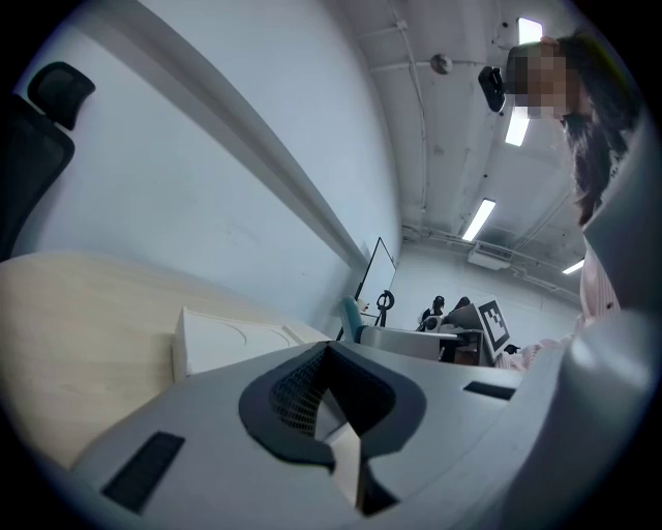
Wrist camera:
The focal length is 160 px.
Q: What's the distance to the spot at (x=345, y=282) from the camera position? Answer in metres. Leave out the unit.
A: 1.95
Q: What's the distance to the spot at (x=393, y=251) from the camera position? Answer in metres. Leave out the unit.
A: 3.22
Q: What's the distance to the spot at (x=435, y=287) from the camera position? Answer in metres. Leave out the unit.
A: 3.45
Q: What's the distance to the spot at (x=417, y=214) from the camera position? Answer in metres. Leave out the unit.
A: 3.00
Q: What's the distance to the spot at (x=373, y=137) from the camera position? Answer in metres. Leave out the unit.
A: 1.33
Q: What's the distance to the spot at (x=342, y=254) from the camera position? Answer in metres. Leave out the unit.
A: 1.69
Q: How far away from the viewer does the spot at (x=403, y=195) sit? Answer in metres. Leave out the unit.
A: 2.67
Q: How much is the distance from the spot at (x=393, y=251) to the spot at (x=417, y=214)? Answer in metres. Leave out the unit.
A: 0.94
